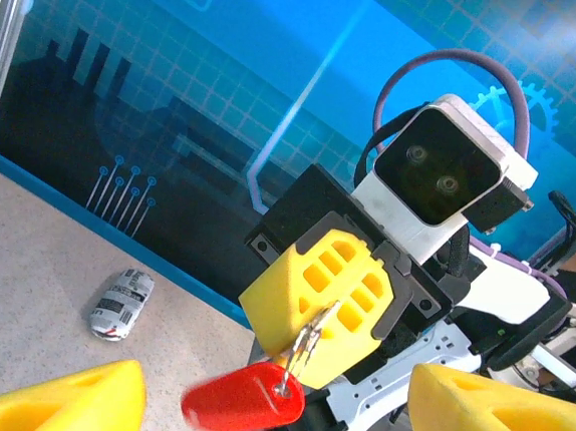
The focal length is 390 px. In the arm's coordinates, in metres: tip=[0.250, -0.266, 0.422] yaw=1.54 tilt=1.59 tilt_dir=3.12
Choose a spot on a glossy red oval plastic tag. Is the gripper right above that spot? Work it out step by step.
Glossy red oval plastic tag: at (245, 398)
Spot straight below the gripper: below the image
Error right in the image ≈ 0.004 m
Error up in the image ≈ 0.014 m
Image right, in the arm's axes = (cos(yaw), sin(yaw)) = (cos(1.54), sin(1.54)) = (0.031, 1.000)
Image up, in the arm's axes = (-sin(yaw), cos(yaw)) = (-1.000, 0.031)
Move = error right · image right + error up · image up = 0.004 · (0.031, 1.000) + 0.014 · (-1.000, 0.031) = (-0.014, 0.004) m
Target = tip + move = (0.250, -0.266) + (-0.014, 0.004) = (0.236, -0.262) m
Length of the move = √((-0.014)² + 0.004²) = 0.015 m
Lined up (within 0.02 m)? 0.015 < 0.02, so yes
